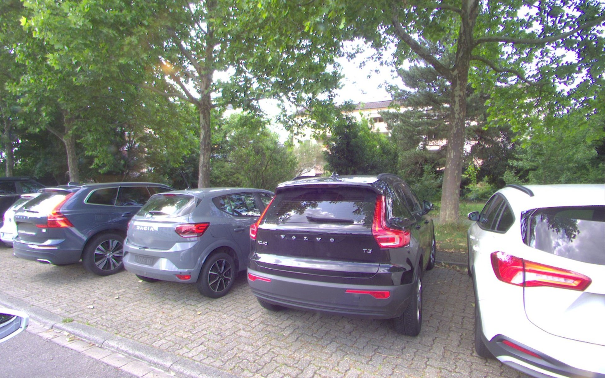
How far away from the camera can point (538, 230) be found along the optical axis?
83.4 inches

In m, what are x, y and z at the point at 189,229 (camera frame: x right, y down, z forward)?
(-1.52, 0.45, 4.15)

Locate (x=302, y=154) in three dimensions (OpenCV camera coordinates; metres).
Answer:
(-0.04, -3.99, 31.87)

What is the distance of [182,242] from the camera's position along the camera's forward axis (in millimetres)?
4015

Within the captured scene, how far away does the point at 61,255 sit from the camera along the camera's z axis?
201 inches

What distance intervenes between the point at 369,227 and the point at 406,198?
3.74ft

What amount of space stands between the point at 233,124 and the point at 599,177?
60.3 ft

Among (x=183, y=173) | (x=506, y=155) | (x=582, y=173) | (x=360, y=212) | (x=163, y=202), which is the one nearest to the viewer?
(x=360, y=212)

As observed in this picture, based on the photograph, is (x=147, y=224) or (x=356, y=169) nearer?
(x=147, y=224)

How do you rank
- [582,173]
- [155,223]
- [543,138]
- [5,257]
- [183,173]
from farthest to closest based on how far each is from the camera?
[183,173] → [582,173] → [543,138] → [5,257] → [155,223]

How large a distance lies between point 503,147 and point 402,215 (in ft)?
86.7

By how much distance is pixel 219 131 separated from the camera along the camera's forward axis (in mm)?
37907

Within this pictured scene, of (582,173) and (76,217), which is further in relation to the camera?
(582,173)

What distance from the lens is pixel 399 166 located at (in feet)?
51.2

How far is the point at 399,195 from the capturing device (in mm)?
3429

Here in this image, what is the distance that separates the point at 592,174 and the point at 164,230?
20481mm

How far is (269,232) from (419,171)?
27078mm

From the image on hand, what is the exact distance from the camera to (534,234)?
210cm

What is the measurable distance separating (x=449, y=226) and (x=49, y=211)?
28.7 ft

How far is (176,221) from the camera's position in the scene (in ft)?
13.5

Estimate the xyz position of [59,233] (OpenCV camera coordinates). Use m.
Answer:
(-3.96, 0.61, 5.02)

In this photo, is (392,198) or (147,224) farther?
(147,224)

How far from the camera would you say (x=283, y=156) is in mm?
21696
